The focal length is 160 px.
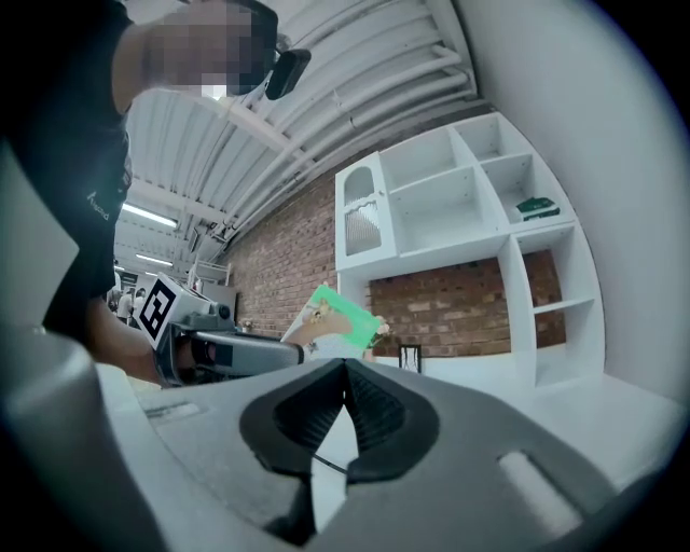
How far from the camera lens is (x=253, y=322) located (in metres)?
1.825

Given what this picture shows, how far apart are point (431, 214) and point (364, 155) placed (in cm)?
102.1

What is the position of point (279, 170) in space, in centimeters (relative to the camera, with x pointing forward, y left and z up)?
(172.2, 82.0, 125.9)

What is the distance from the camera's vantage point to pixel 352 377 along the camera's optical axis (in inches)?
3.78

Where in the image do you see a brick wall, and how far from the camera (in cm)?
(453,308), 73.0 cm

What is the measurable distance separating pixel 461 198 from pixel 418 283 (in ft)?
1.684

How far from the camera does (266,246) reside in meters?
2.037

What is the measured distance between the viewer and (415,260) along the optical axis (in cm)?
66.0

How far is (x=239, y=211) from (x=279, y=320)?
6.383ft

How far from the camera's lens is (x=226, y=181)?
2007mm

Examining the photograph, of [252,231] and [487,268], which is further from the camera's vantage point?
[252,231]

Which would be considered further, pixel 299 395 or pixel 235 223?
pixel 235 223

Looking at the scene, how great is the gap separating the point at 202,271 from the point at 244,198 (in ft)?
5.777

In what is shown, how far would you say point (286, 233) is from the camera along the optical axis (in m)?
1.808

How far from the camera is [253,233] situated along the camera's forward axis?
2446mm

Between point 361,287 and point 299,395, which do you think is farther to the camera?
point 361,287

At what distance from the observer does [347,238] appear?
31.28 inches

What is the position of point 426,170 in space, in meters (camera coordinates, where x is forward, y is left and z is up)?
(0.893, -0.517, 0.666)
